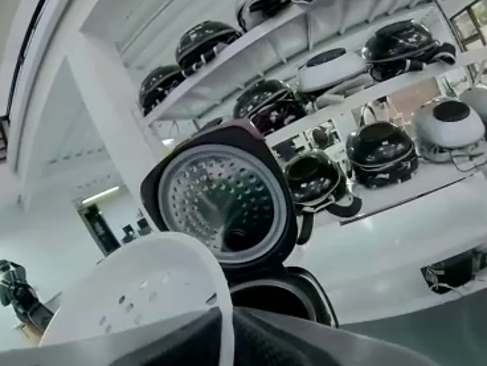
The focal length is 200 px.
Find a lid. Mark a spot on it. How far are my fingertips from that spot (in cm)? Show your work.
Where the fingertips would meet: pixel (214, 305), depth ≈ 10.7 cm
Lid: pixel (220, 190), depth ≈ 34.2 cm
Ahead = object depth − fingertip depth = 34.2 − 10.7 = 23.5 cm
Right of the fingertips ≈ -0.4 cm
Down from the fingertips ≈ -8.9 cm
Straight-line distance = √(ahead² + right² + down²) = √(23.5² + (-0.4)² + (-8.9)²) = 25.1 cm
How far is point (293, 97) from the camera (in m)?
0.823
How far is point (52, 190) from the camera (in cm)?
346.1
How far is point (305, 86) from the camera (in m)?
0.732
